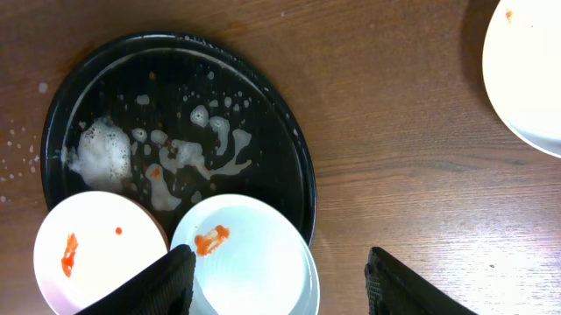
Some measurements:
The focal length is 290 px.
> How far must the fingertips go to be at the white plate @ (114, 256)? In cm, please. Answer in JSON.
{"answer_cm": 37.6}
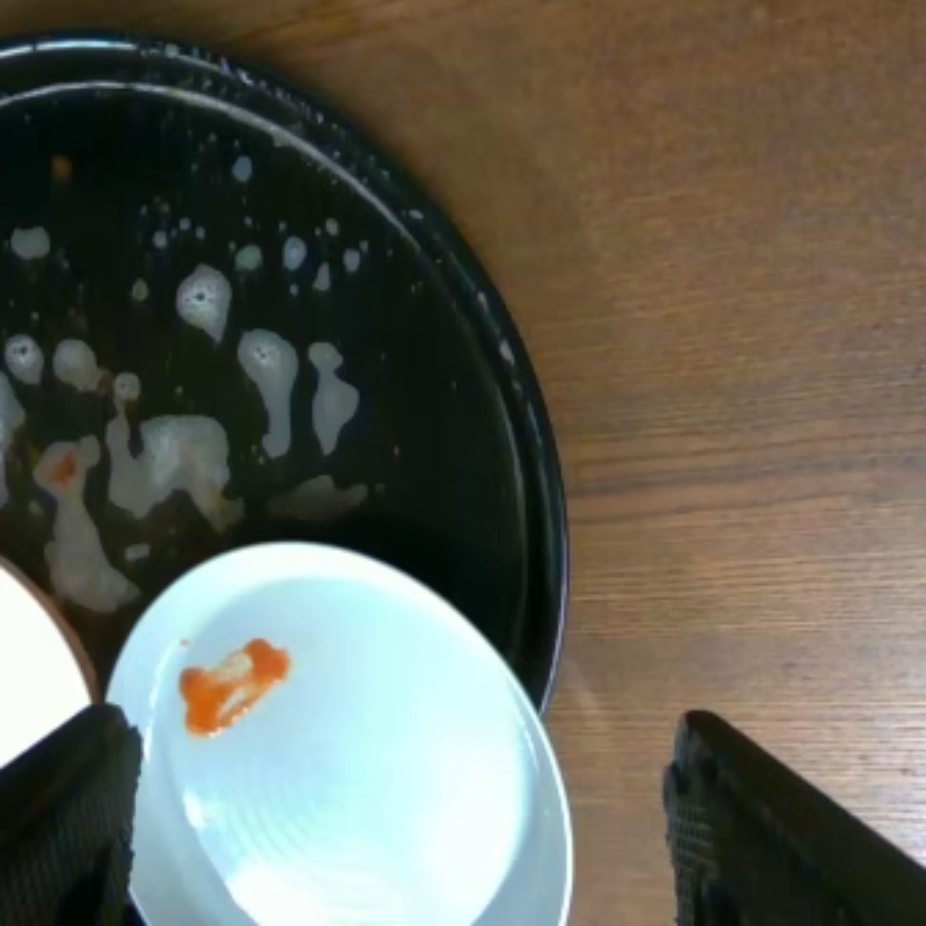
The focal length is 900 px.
> How far must the fingertips go to be at the white plate @ (369, 811)? In cm, please. Answer in JSON.
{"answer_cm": 26.2}
